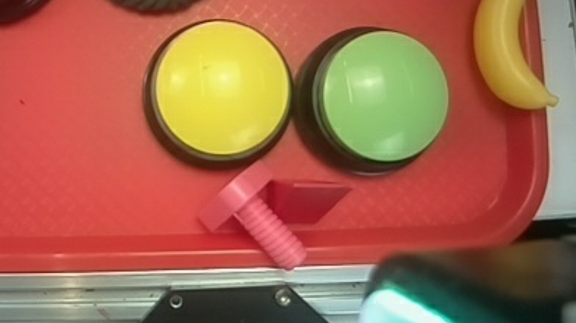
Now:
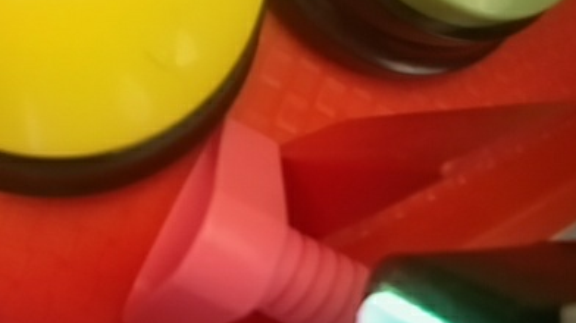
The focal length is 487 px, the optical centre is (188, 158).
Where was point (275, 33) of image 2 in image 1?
[294, 133]
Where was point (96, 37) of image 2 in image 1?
[221, 115]
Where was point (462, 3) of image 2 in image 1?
[354, 145]
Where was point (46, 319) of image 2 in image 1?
[166, 206]
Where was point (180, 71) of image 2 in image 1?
[243, 134]
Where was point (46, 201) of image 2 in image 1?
[182, 164]
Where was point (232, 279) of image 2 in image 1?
[233, 198]
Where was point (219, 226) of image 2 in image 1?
[235, 181]
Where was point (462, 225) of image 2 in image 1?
[347, 241]
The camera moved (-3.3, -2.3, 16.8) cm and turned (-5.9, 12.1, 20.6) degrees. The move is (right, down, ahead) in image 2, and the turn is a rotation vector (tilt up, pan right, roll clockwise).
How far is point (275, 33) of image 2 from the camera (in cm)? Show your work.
Same point in image 1: (294, 133)
Lens distortion: small
Without the rotation = (294, 133) rotated by (5.9, -12.1, -20.6) degrees = (168, 67)
Parallax in x = 168 - 275 = -107 px
Pixels from centre = 168 - 188 = -20 px
Depth = (focal length × move right - pixels from centre × move ahead) / parallax = (487 × (-3.3) - (-20) × 16.8) / (-107) = (-1607.1 - (-336)) / (-107) = -1271.1 / (-107) = 11.9 cm
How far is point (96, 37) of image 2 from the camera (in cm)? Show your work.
Same point in image 1: (221, 115)
Lens distortion: small
Without the rotation = (221, 115) rotated by (5.9, -12.1, -20.6) degrees = (93, 73)
Parallax in y = 73 - 37 = 36 px
Pixels from centre = 73 - 158 = -85 px
Depth = (focal length × move down - pixels from centre × move ahead) / parallax = (487 × (-2.3) - (-85) × 16.8) / 36 = (-1120.1 - (-1428)) / 36 = 307.9 / 36 = 8.6 cm
